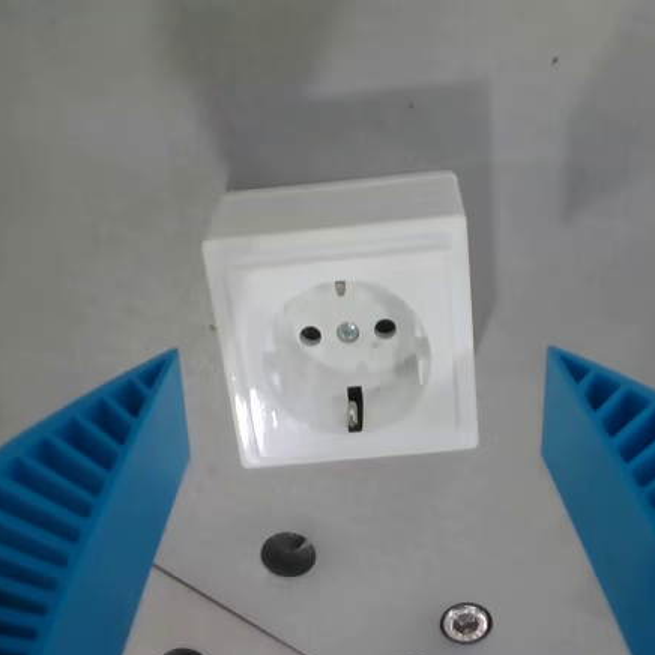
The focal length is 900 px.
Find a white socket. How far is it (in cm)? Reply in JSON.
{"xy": [341, 278], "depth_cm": 20.8}
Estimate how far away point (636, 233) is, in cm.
25.3
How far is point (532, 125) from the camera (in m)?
0.241
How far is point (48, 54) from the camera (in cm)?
23.6
